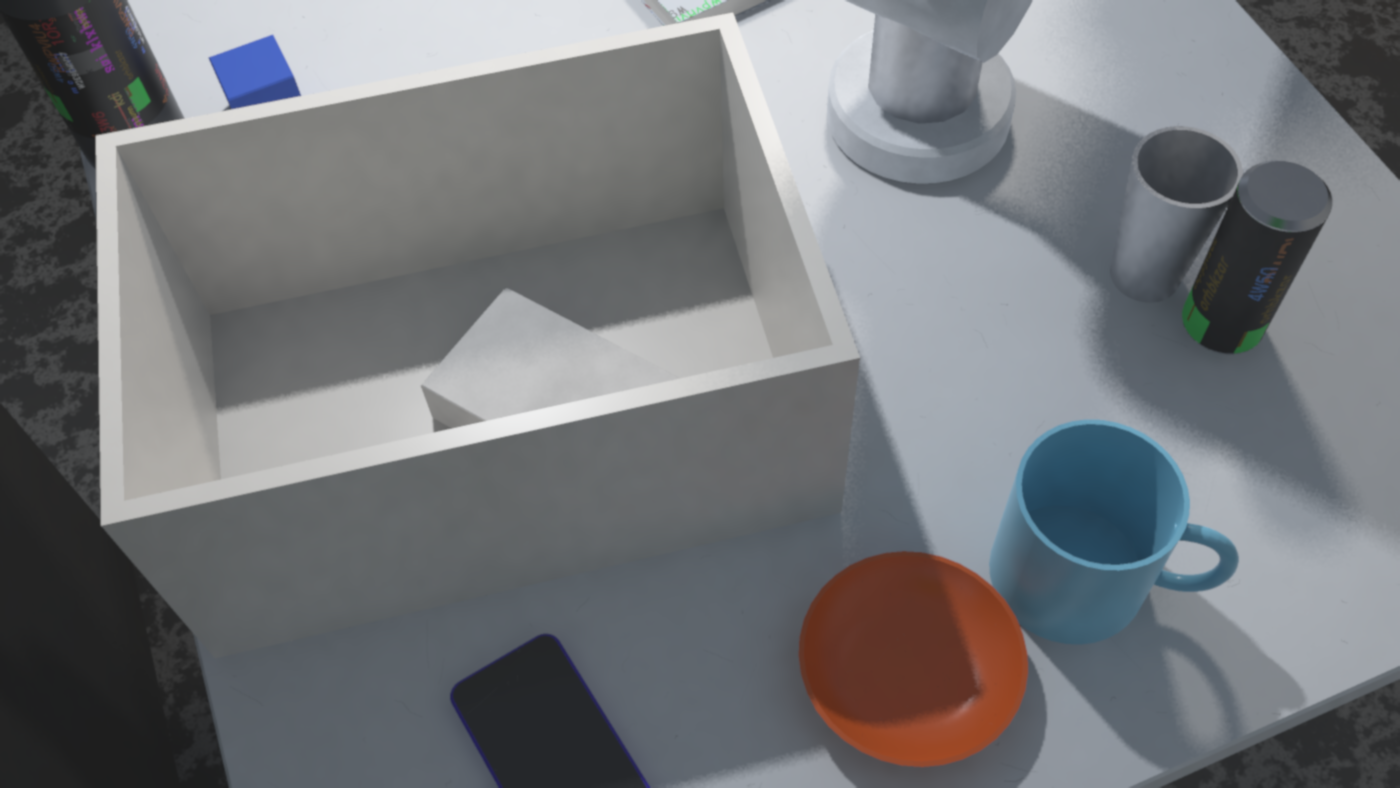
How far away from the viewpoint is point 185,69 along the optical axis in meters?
1.077

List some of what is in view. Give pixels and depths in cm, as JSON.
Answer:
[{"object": "can", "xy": [1255, 255], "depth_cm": 82.3}, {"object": "cup", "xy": [1164, 223], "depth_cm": 85.6}]

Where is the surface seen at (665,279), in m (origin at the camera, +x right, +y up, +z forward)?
(-0.023, 0.078, 0.952)

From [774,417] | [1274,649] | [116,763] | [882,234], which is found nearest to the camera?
[774,417]

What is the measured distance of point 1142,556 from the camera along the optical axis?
2.694 ft

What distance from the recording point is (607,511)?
2.572 ft

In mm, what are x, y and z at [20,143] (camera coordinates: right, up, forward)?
(-1105, 407, 2282)

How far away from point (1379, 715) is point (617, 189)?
1.283m

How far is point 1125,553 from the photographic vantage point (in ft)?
2.729

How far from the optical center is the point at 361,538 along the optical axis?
2.439ft

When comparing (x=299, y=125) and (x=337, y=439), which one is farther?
(x=337, y=439)

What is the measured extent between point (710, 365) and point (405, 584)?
9.63 inches

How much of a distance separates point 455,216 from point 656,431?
27.8 centimetres

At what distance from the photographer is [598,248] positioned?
968mm

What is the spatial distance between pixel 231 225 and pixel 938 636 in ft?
1.647

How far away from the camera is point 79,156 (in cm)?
226.3

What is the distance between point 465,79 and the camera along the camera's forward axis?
32.59 inches

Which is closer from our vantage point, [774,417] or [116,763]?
[774,417]
